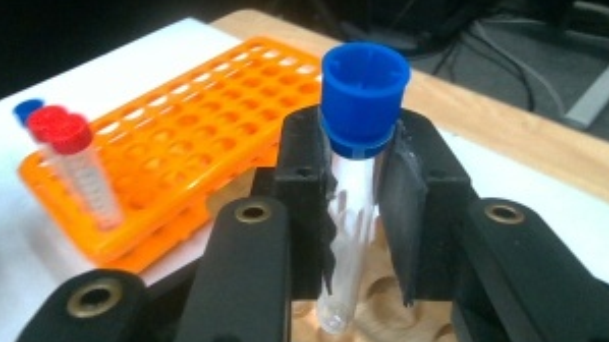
Prompt: To bring the camera into contact with one of the red cap near (x=70, y=137) or the blue-capped tube near (x=365, y=70), which needs less travel?
Response: The blue-capped tube

Prompt: In which direction, leftward or rightward from the camera, would a sideways sweep of the red cap near (x=70, y=137) bring it into contact with the blue-capped tube near (x=365, y=70)?
Response: Rightward

Prompt: When a scanner sweeps this picture from top to bottom, does it reach the red cap near (x=70, y=137) later than the blue-capped tube near (x=365, y=70)?
Response: Yes

Prompt: A robot ignoring depth compares the image sizes of the blue-capped tube near (x=365, y=70) and the red cap near (x=70, y=137). Would it overestimate or underestimate the true size of the red cap near (x=70, y=137) relative to the blue-capped tube near (x=365, y=70)?
Response: Underestimate

